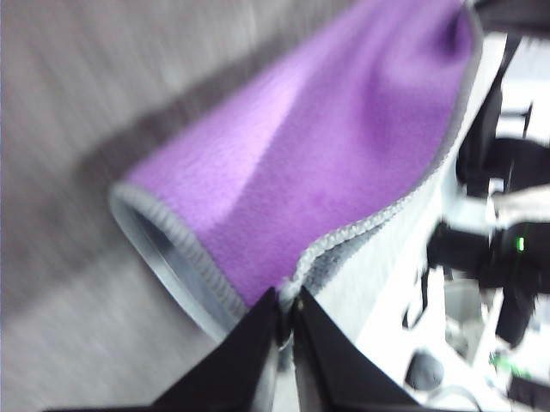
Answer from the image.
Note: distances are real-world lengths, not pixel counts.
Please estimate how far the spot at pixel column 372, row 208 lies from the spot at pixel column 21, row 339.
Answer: ~12.7 centimetres
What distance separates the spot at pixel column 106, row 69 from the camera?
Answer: ~11.7 centimetres
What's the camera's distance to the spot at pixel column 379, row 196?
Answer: ~16.5 centimetres
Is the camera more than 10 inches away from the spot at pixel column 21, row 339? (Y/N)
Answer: N
